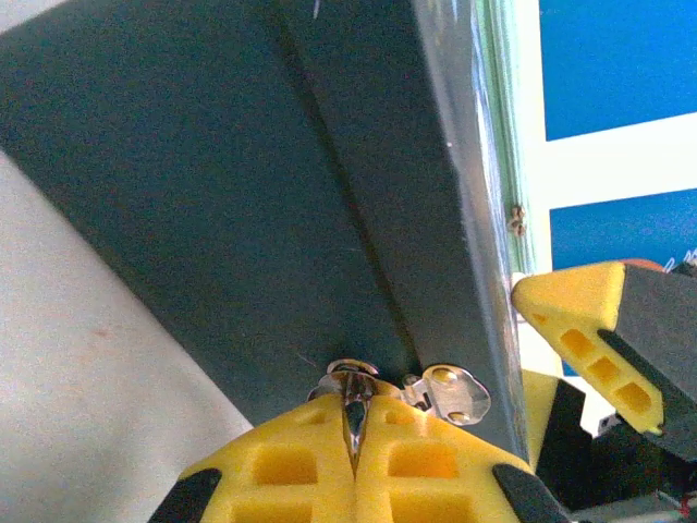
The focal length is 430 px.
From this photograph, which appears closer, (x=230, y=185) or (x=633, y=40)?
(x=230, y=185)

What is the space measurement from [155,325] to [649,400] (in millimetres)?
152

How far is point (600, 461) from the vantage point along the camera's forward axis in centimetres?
19.7

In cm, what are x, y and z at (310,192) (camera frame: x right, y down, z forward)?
(-0.6, -1.1, 7.0)

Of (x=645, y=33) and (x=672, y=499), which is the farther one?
(x=645, y=33)

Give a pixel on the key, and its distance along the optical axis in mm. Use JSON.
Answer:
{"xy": [354, 412], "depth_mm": 82}

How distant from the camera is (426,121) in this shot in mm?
59

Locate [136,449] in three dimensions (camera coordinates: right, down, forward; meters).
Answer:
(-0.045, 0.040, 0.090)

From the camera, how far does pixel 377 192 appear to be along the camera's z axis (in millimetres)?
68

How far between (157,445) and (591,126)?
0.591 meters

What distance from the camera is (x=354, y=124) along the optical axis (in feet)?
0.201

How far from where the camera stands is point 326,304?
0.285 feet

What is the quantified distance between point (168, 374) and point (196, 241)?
38 millimetres

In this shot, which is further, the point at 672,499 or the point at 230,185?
the point at 672,499

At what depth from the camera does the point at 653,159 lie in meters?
0.551

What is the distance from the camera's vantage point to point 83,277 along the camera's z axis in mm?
83

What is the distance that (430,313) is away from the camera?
84mm

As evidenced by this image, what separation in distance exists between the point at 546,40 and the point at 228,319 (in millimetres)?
500
